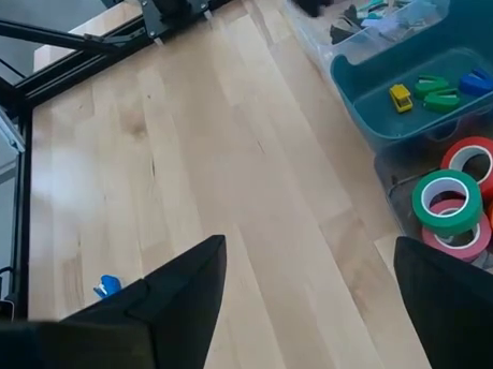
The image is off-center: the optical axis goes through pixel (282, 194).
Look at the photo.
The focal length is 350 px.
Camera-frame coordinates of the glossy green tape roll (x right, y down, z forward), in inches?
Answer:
[6.1, 1.2, 12.6]
